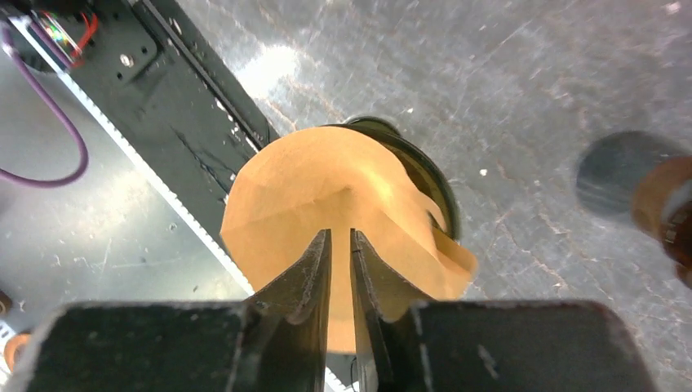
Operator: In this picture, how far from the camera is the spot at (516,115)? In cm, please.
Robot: 33.9 centimeters
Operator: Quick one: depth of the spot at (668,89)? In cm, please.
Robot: 31.7 centimeters
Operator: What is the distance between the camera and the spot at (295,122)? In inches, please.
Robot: 14.4 inches
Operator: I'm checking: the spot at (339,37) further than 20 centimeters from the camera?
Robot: Yes
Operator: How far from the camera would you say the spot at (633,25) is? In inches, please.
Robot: 12.0 inches
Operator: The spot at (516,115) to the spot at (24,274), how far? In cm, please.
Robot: 63.5 centimeters
